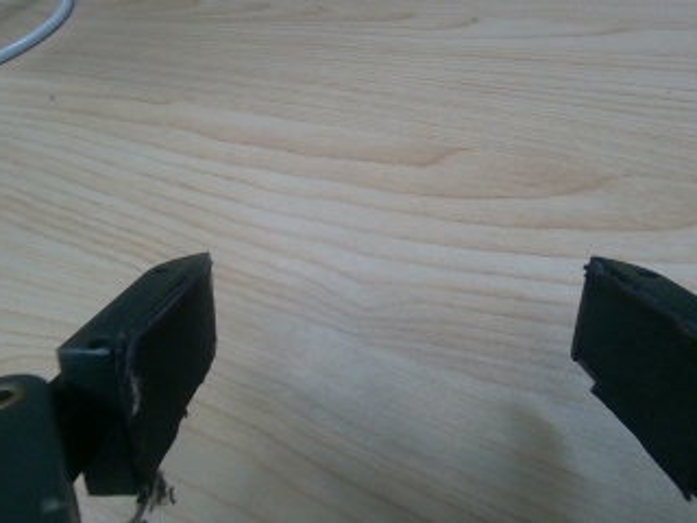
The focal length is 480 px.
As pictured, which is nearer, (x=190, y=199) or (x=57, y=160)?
(x=190, y=199)

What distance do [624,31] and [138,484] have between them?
24.7cm

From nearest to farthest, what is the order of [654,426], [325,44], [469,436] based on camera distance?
[654,426] < [469,436] < [325,44]

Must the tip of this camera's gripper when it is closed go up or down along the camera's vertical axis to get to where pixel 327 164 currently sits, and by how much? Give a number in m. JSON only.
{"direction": "up", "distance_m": 0.043}

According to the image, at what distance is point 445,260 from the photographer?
145 millimetres

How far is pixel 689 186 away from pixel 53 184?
0.765ft

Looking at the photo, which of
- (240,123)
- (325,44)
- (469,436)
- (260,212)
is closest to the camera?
(469,436)

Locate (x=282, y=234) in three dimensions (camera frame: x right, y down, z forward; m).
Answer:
(-0.022, -0.009, 0.159)

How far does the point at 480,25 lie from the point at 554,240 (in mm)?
135

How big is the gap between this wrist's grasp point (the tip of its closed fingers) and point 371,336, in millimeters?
25

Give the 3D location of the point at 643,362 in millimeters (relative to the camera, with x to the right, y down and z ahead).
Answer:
(48, 16, 77)

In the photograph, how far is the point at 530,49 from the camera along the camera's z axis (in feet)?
0.686

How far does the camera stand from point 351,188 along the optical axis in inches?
6.64

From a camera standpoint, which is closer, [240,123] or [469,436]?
[469,436]

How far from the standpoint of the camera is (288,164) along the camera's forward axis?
0.181m

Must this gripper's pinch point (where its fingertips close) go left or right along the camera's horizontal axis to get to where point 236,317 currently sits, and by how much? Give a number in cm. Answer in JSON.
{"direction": "left", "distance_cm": 4.2}

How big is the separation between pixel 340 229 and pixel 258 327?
43 millimetres

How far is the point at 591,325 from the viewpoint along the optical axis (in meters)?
0.090

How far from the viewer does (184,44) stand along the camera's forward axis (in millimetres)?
252

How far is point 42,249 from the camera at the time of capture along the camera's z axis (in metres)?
0.169

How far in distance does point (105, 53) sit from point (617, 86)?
0.253 m

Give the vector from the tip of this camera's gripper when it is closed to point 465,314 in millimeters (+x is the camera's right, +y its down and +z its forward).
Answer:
(24, 9, 20)

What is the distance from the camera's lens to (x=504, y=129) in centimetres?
17.8

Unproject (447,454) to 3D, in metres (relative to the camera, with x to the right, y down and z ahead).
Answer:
(0.023, 0.045, 0.111)

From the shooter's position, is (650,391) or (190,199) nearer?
(650,391)

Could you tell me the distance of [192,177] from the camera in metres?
0.183
